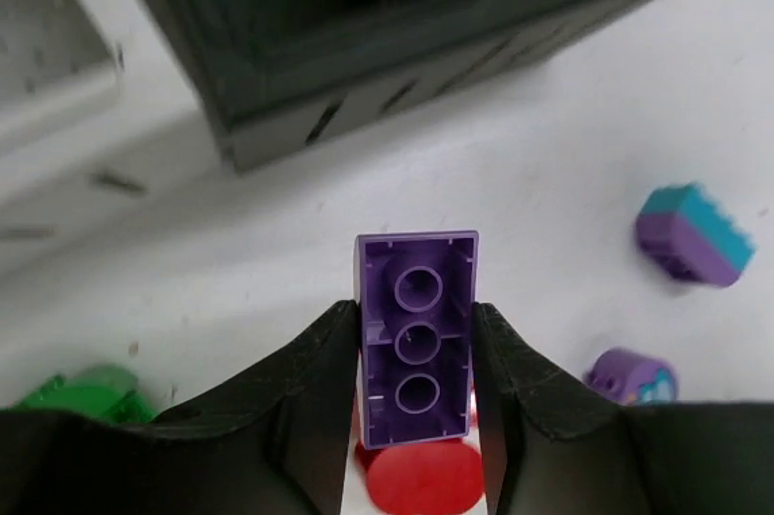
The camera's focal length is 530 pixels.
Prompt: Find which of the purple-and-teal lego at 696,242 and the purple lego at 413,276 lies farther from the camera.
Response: purple-and-teal lego

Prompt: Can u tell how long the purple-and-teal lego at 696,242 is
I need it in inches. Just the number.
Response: 2.8

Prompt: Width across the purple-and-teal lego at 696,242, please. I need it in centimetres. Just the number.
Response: 4.6

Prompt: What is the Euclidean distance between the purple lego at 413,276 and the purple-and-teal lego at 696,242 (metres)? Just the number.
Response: 0.225

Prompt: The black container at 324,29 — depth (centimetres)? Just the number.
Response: 13.6

